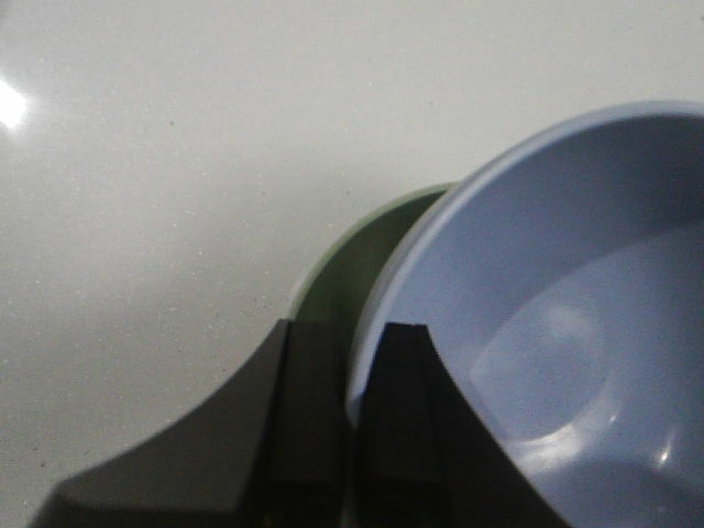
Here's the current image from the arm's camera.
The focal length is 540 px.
Input: Range to the surface at <361, 74>? Answer in a sentence.
Output: The surface at <361, 74> sits about 24.0 cm away.
Input: whats closer to the camera the surface at <563, 314> or the surface at <399, 117>
Answer in a sentence.
Output: That's the surface at <563, 314>.
Input: distance from camera to the surface at <283, 477>? Answer in a sentence.
Output: The surface at <283, 477> sits about 7.1 cm away.
